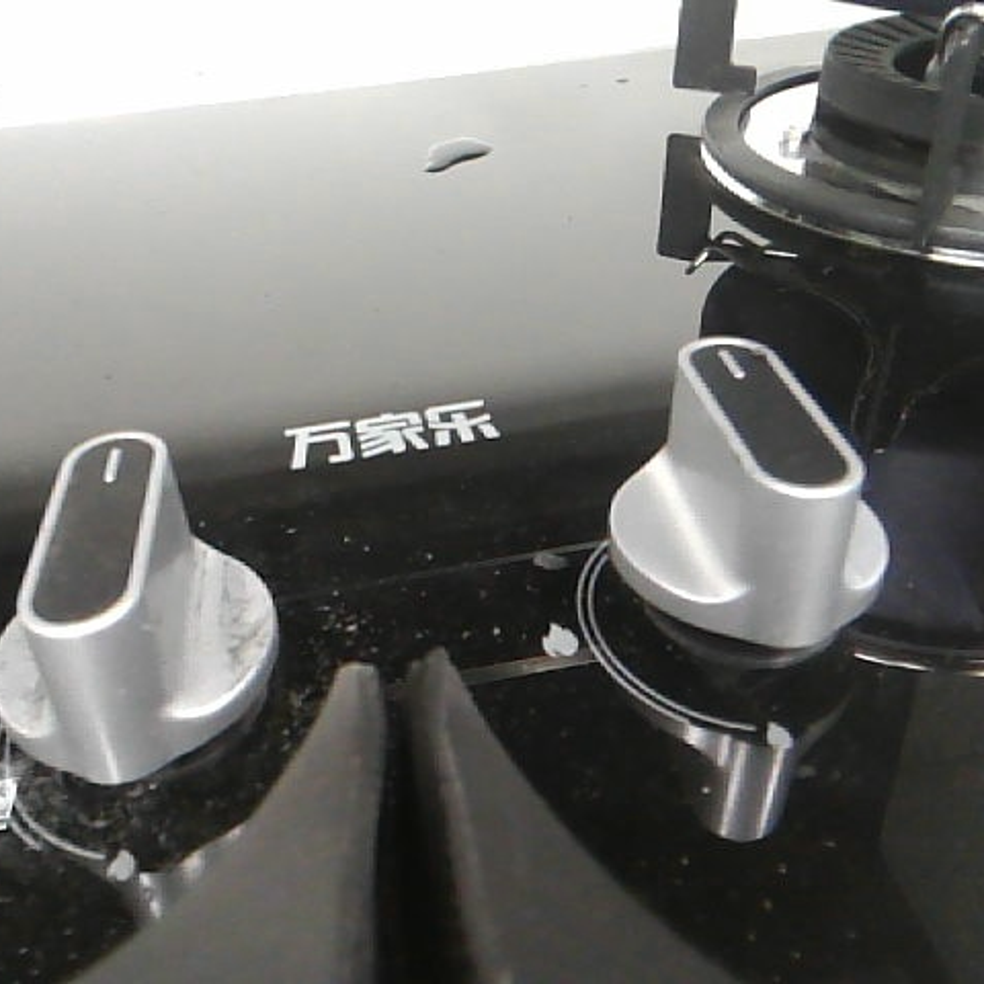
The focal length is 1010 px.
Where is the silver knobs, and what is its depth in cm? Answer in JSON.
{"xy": [128, 603], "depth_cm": 13.0}
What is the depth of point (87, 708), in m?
0.132
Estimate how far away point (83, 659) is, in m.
0.128
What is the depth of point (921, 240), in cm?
27.2
